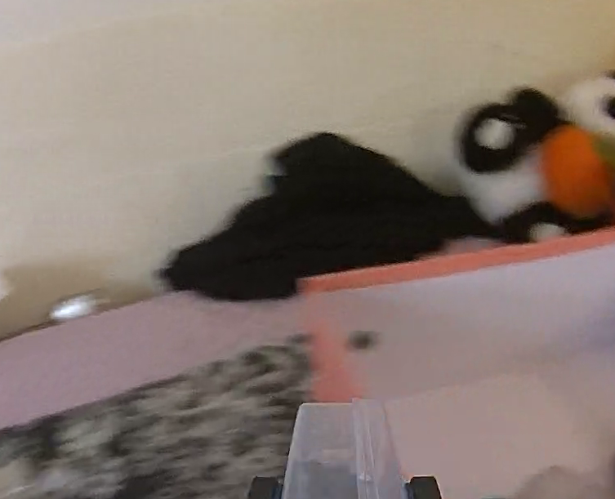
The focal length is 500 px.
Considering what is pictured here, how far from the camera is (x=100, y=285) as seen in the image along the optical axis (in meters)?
0.702

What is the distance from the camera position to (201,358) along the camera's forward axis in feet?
1.620

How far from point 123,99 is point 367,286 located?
418 millimetres

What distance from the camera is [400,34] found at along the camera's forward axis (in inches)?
27.23

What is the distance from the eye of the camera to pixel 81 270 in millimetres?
686

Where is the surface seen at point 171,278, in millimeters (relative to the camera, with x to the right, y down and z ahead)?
(-156, 32, 639)

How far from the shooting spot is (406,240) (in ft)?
1.974

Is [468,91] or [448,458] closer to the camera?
[448,458]

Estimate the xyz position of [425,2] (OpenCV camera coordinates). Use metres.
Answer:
(0.149, -0.327, 0.682)

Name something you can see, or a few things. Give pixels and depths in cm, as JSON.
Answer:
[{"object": "pink box", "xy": [512, 270], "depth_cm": 37.8}, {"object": "panda soft toy", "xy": [560, 140], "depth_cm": 60.9}, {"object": "black cloth", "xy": [324, 231], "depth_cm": 62.0}]

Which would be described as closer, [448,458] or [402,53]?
[448,458]

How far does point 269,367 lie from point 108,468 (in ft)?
0.518

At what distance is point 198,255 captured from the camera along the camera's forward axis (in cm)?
64.9

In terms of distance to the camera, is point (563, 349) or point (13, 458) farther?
point (563, 349)

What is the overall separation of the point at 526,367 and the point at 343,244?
0.247 m

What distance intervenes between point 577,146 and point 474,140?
5.16 inches

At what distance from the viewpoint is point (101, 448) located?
40.3cm

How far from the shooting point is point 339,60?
684mm
